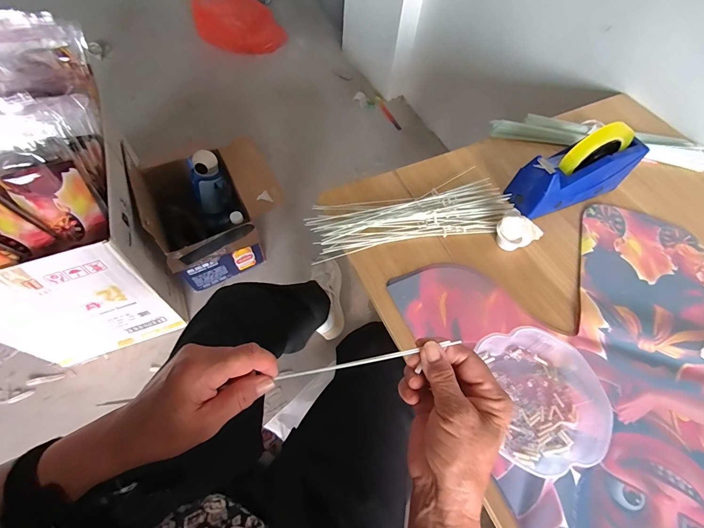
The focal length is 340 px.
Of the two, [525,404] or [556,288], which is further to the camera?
[556,288]

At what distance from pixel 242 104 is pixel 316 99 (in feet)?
1.232

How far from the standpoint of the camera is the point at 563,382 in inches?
17.39

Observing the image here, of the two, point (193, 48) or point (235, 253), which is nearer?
point (235, 253)

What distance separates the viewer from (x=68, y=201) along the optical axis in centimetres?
62.3

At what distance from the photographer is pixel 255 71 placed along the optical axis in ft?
5.279

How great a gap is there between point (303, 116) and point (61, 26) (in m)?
0.848

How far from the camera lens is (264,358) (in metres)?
0.275

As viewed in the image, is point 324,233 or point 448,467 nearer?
point 448,467

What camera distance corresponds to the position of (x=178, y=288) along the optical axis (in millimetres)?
975

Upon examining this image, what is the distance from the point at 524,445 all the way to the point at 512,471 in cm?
3.3

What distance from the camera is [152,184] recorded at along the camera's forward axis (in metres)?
0.950

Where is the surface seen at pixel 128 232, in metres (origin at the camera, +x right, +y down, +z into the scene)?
(-0.471, -0.067, 0.713)

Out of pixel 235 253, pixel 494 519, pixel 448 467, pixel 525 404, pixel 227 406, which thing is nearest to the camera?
pixel 448 467

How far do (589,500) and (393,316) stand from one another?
0.991 ft

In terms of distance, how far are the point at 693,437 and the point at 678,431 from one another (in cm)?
1.7

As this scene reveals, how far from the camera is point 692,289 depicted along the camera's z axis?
52.4cm

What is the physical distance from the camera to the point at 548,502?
37.6cm

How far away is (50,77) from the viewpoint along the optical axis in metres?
0.750

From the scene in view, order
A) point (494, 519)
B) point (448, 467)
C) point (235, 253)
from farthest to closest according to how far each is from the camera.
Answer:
point (235, 253) → point (494, 519) → point (448, 467)

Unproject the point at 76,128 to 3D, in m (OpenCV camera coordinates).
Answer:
(-0.573, -0.281, 0.704)

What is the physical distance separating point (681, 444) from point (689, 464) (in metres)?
0.021

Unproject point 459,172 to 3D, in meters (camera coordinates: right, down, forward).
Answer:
(0.198, -0.168, 0.626)
